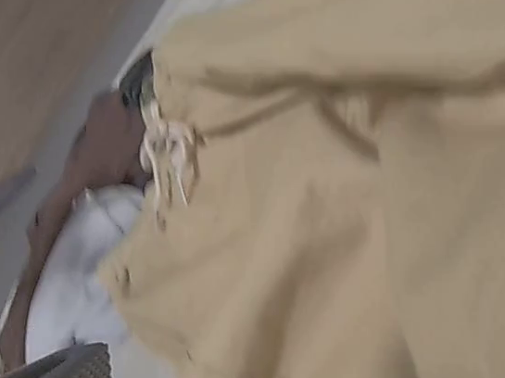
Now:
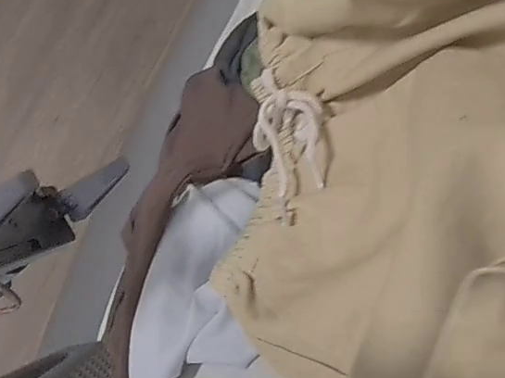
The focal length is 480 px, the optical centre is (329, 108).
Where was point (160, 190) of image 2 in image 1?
[62, 193]
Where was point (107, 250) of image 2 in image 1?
[14, 241]
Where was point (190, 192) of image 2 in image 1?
[87, 196]
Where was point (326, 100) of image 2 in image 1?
[199, 133]
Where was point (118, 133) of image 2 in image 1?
[28, 137]
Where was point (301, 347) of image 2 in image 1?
[157, 321]
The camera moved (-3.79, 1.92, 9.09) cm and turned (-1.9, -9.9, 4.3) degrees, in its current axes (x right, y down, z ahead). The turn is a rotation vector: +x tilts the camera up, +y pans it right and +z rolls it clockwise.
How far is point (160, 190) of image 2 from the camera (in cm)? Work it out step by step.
Match in image 1: (62, 193)
Lens distortion: too large to triangulate
Depth ≈ 45.1 cm
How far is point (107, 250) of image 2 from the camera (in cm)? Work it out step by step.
Match in image 1: (14, 241)
Lens distortion: too large to triangulate
Depth ≈ 83.0 cm
